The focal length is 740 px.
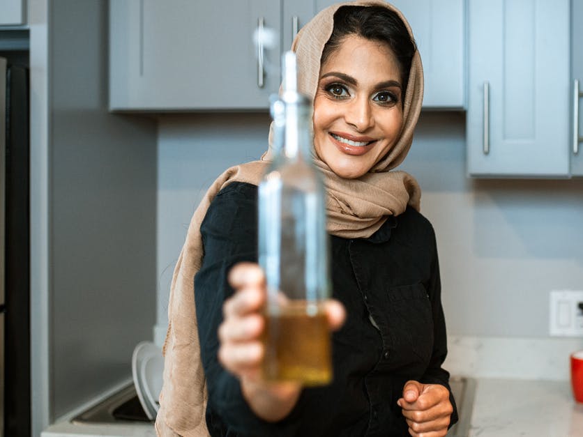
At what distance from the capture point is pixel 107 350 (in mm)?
1857

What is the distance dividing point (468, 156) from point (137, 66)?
2.67 feet

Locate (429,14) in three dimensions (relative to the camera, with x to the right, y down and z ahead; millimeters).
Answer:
(312, -462, 1666)

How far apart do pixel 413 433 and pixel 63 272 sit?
887 millimetres

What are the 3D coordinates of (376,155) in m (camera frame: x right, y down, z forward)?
(0.13, -0.10, 1.15)

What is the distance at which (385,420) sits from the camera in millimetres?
1066

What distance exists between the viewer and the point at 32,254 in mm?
1569

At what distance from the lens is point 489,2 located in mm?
1599

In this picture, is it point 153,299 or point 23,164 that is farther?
point 153,299

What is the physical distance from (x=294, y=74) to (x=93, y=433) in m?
1.30

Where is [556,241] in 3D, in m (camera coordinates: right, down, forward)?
(0.71, 0.06, 1.94)

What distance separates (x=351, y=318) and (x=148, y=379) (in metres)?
0.95

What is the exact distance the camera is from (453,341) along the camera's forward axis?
1.98 meters

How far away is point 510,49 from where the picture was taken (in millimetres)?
1589

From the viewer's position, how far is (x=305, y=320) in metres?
0.44

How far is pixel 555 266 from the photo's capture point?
6.37 ft

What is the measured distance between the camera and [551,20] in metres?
1.56

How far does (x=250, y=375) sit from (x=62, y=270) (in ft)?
4.12

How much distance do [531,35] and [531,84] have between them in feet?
0.35

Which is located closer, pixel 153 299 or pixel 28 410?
pixel 28 410

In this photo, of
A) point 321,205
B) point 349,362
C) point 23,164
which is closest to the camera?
point 321,205

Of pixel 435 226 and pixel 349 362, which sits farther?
pixel 435 226

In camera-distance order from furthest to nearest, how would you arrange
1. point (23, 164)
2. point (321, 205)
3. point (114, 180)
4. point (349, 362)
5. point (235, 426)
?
point (114, 180) > point (23, 164) > point (349, 362) > point (235, 426) > point (321, 205)
